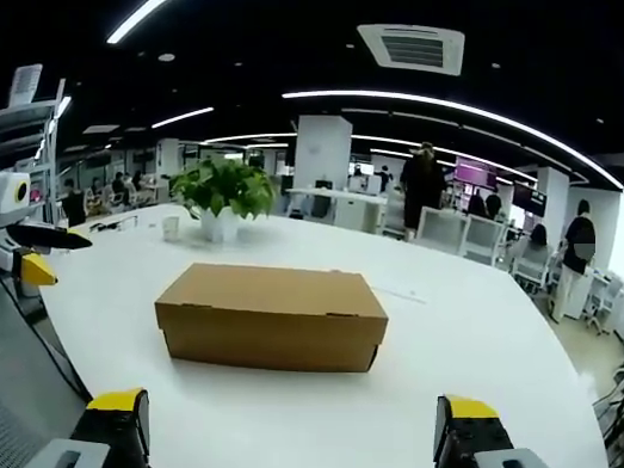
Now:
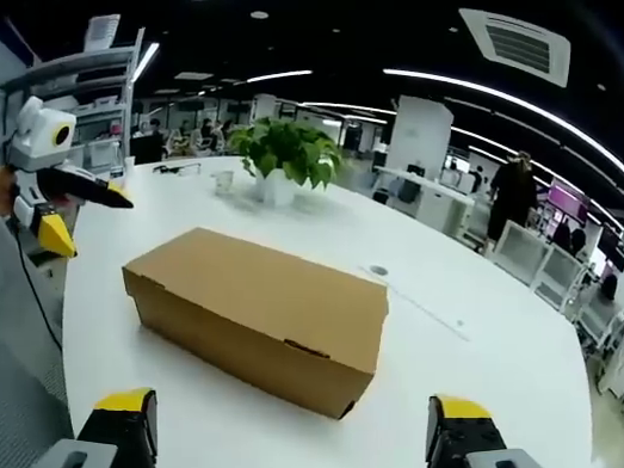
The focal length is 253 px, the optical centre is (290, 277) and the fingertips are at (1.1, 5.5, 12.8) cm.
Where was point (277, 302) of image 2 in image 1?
[302, 296]
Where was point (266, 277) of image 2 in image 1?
[281, 284]
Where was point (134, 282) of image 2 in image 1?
[165, 315]
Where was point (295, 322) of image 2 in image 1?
[321, 305]
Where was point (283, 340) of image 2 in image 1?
[325, 314]
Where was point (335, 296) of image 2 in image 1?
[334, 285]
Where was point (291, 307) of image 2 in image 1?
[313, 297]
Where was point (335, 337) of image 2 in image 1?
[349, 306]
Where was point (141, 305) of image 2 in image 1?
[169, 335]
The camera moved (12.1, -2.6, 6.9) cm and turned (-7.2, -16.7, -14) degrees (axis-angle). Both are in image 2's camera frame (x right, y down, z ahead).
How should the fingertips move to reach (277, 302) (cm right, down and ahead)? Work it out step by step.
In image 1: (302, 296)
Lens distortion: small
Without the rotation = (302, 296) rotated by (7.2, 16.7, 14) degrees = (377, 276)
Disparity in x = 377 - 277 = 100 px
Pixels from centre = 377 - 290 = 87 px
Depth = (focal length * move right - pixels from centre * move ahead) / disparity = (253 * 12.1 - 87 * 6.9) / 100 = (3061.3 - 600.3) / 100 = 2461 / 100 = 24.6 cm
Right of the camera = (x - centre x) * depth / focal length = (277 - 290) * 24.6 / 253 = -1.3 cm
Down from the camera = (y - centre y) * depth / focal length = (302 - 277) * 24.6 / 253 = 2.4 cm
From the fingertips = (right, down, depth) - fingertips = (-1.3, 2.4, 24.6) - (1.1, 5.5, 12.8) = (-2.4, -3.1, 11.8) cm
If I closed now, would that point be between the fingertips? no
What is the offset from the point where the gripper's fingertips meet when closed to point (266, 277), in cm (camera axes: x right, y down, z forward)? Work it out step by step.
In image 1: (281, 284)
Lens distortion: small
Without the rotation = (281, 284) rotated by (7.2, 16.7, 14) degrees = (358, 259)
Disparity in x = 358 - 266 = 92 px
Pixels from centre = 358 - 290 = 68 px
Depth = (focal length * move right - pixels from centre * move ahead) / disparity = (253 * 12.1 - 68 * 6.9) / 92 = (3061.3 - 469.2) / 92 = 2592.1 / 92 = 28.2 cm
Right of the camera = (x - centre x) * depth / focal length = (266 - 290) * 28.2 / 253 = -2.7 cm
Down from the camera = (y - centre y) * depth / focal length = (277 - 277) * 28.2 / 253 = 0.0 cm
From the fingertips = (right, down, depth) - fingertips = (-2.7, 0.0, 28.2) - (1.1, 5.5, 12.8) = (-3.8, -5.5, 15.4) cm
If I closed now, would that point be between the fingertips? no
